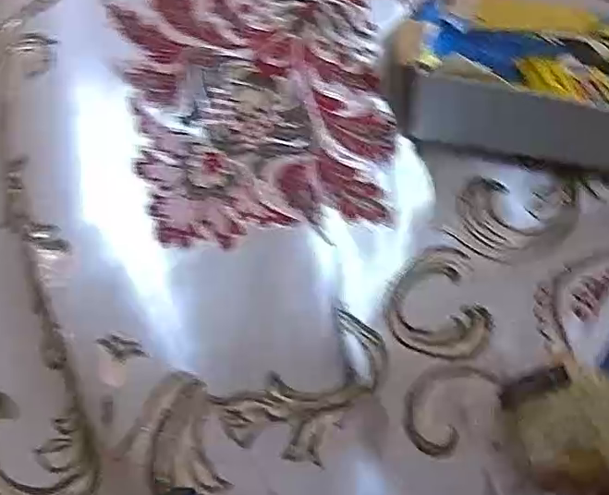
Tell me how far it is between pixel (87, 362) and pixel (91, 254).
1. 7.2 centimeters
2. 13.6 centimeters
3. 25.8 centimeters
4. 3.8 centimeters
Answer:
4
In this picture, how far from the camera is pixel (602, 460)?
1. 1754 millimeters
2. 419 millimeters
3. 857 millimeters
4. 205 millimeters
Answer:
4
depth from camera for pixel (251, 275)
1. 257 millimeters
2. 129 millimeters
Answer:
1
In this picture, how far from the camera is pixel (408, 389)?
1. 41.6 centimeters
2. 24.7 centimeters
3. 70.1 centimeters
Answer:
2
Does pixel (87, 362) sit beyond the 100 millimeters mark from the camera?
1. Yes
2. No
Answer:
1
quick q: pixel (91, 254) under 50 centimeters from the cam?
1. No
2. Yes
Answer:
2
